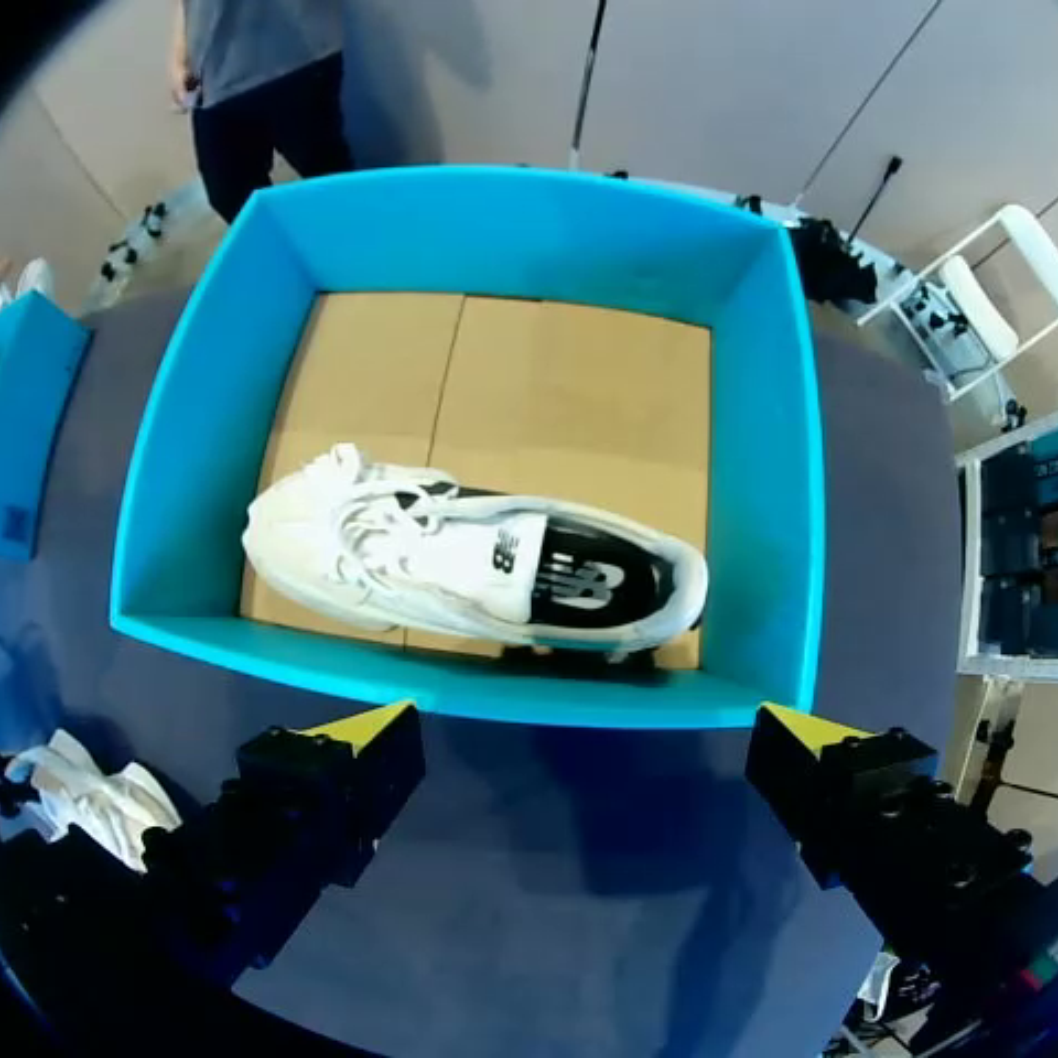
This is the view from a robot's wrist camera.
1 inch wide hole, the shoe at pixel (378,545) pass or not no
